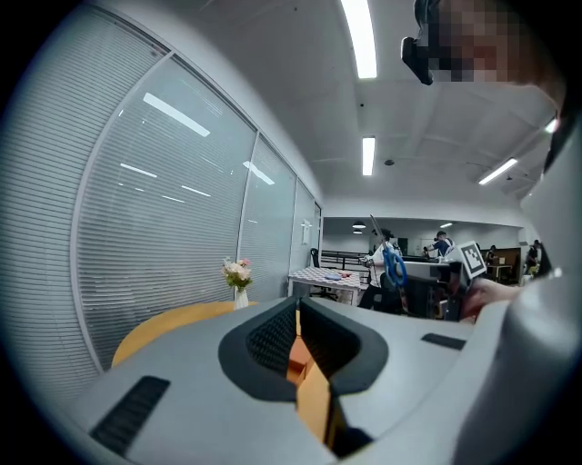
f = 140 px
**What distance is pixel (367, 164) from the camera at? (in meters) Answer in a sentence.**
Pixel (367, 164) sits 2.36 metres from the camera.

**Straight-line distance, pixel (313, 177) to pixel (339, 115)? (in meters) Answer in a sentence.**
Pixel (313, 177) and pixel (339, 115) sit about 1.45 metres from each other.

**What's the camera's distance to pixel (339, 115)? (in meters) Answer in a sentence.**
The depth of pixel (339, 115) is 2.00 metres.

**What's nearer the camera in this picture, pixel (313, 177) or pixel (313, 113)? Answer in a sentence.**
Between pixel (313, 177) and pixel (313, 113), the one closer to the camera is pixel (313, 113).

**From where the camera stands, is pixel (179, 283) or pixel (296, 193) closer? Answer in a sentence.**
Measured from the camera, the closer of pixel (179, 283) and pixel (296, 193) is pixel (179, 283).

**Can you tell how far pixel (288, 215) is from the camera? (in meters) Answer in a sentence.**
The range from the camera to pixel (288, 215) is 2.02 metres.

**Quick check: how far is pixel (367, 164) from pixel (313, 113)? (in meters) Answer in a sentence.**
From pixel (367, 164) to pixel (313, 113) it is 1.43 metres.

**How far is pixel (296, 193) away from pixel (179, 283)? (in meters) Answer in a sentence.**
The 3D distance between pixel (296, 193) and pixel (179, 283) comes to 2.01 metres.

